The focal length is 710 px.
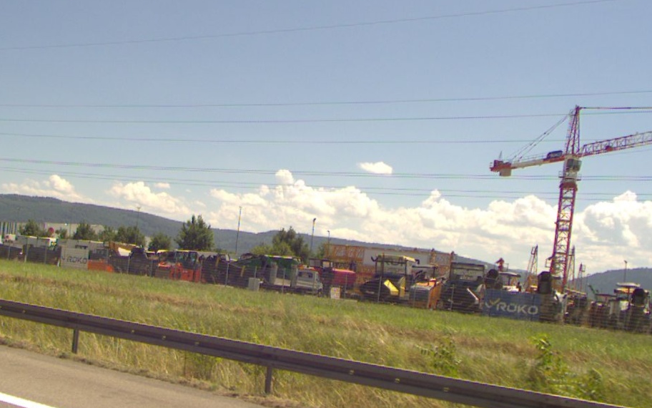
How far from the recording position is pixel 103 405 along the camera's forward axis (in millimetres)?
7707

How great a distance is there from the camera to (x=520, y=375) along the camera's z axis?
12.9 m

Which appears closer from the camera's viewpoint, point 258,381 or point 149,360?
point 258,381

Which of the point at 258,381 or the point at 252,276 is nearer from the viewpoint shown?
the point at 258,381

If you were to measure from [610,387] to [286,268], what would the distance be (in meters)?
51.9

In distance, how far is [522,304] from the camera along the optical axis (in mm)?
46381

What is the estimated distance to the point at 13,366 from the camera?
9750 millimetres

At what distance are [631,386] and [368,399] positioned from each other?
4.34 m

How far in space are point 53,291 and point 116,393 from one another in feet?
34.1

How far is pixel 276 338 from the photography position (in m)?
12.5

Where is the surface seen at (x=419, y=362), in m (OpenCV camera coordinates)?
(1.75, 2.90, 13.52)

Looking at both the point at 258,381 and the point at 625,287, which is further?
the point at 625,287

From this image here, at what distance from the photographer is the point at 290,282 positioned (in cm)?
5712

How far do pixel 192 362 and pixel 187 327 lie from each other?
72 cm

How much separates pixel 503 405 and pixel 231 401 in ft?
11.6

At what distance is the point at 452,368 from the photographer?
38.2 feet

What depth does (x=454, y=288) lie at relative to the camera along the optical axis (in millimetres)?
48268

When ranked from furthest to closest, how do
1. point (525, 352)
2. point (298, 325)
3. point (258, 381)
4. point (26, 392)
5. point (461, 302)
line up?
point (461, 302), point (525, 352), point (298, 325), point (258, 381), point (26, 392)

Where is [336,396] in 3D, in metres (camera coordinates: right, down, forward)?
(0.18, 3.28, 12.35)

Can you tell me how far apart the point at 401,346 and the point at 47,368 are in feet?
23.2

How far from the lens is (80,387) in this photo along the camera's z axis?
8.75 meters

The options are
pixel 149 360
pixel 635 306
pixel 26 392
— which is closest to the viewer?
pixel 26 392

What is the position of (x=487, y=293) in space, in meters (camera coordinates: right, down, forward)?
(10.35, 5.62, 47.29)
